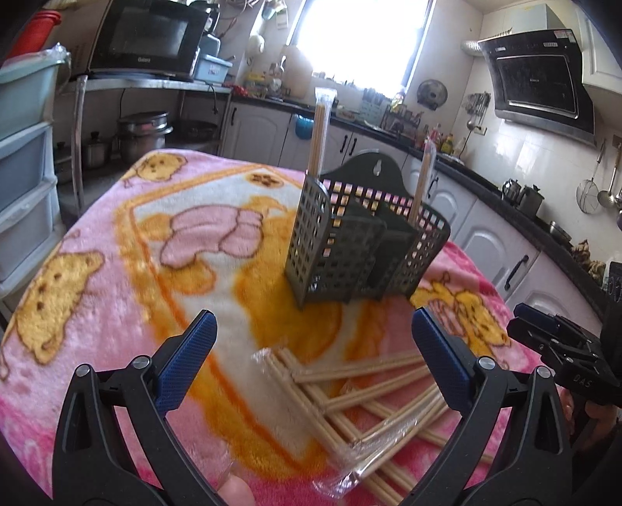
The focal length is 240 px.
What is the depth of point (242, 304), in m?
0.225
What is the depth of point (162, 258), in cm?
23.6
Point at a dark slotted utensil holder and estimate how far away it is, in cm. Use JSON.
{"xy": [355, 245], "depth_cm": 22.0}
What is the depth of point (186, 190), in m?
0.386
